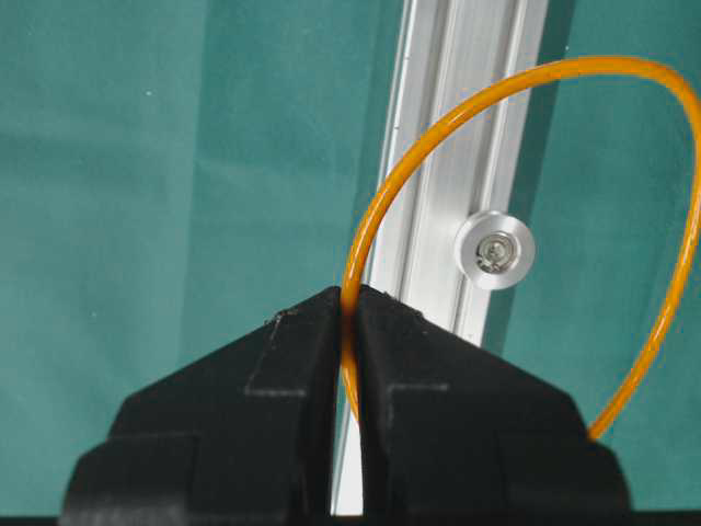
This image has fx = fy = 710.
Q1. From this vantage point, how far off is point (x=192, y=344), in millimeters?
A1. Close to 378 millimeters.

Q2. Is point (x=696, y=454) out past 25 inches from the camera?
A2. no

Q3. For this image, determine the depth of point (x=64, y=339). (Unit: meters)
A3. Point (x=64, y=339) sits about 0.37 meters away.

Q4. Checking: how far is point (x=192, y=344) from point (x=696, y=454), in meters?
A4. About 0.30 meters.

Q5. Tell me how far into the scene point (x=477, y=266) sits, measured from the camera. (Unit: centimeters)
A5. Point (x=477, y=266) sits about 30 centimeters away.

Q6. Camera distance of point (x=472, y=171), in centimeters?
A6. 33 centimeters from the camera.

